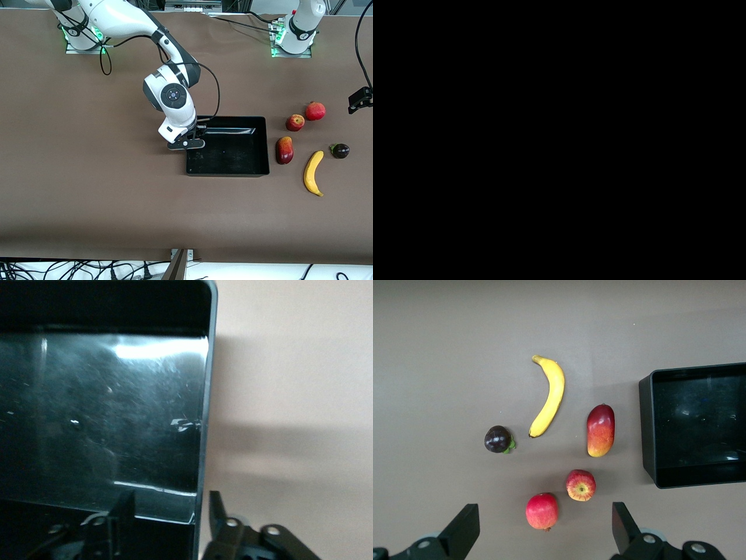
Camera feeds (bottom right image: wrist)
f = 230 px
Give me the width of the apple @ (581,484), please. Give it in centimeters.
6.7 centimeters
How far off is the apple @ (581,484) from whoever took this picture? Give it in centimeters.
49.9 centimeters
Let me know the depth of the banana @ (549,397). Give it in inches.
20.0 inches
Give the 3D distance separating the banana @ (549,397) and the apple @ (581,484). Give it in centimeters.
20.6 centimeters
